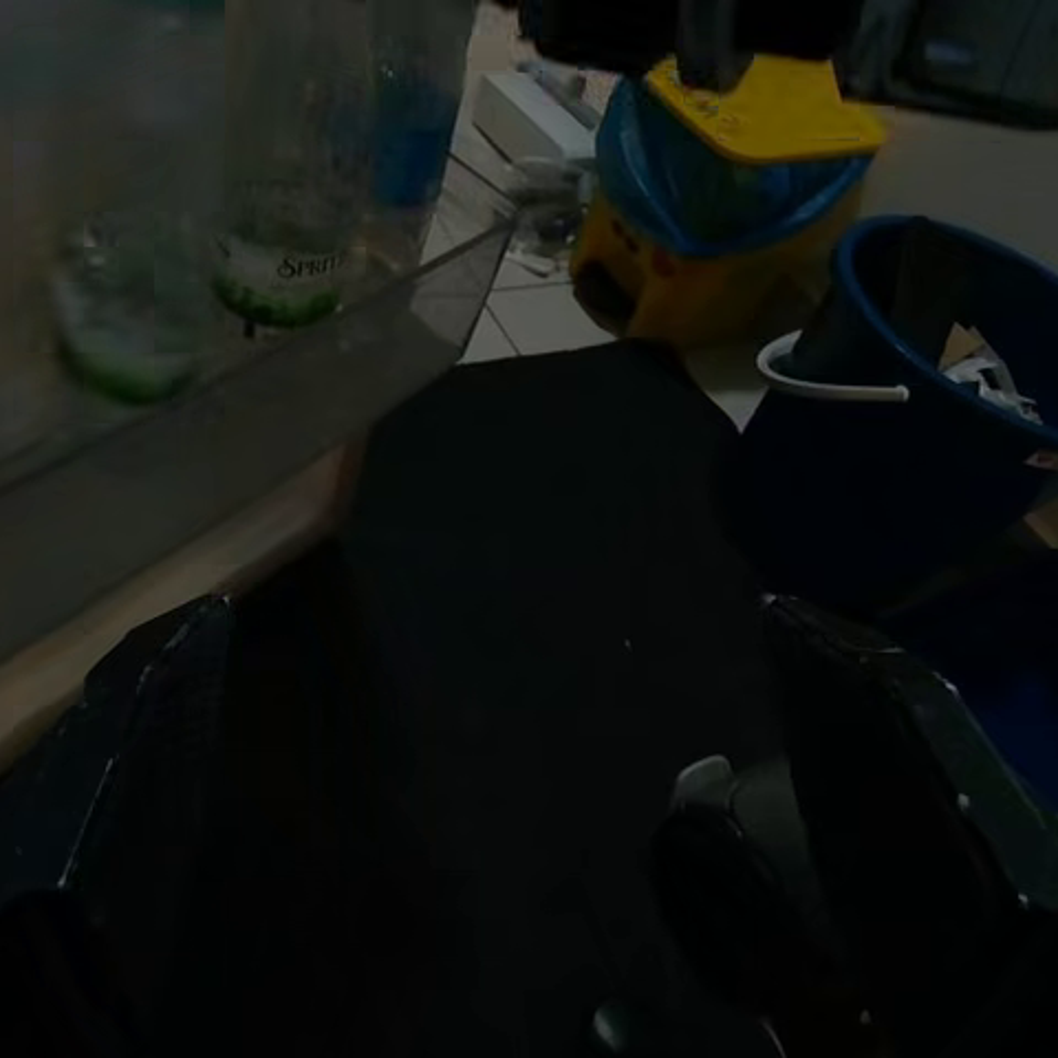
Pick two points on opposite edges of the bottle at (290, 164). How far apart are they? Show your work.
Actual span: about 5.0 cm
Opposite edges: (225, 161), (365, 168)
Span in pixels = sqrt((365 - 225)^2 + (168 - 161)^2) = 140 px
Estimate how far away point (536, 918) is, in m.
0.597
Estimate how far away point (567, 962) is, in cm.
58.2
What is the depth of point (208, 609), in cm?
10.1
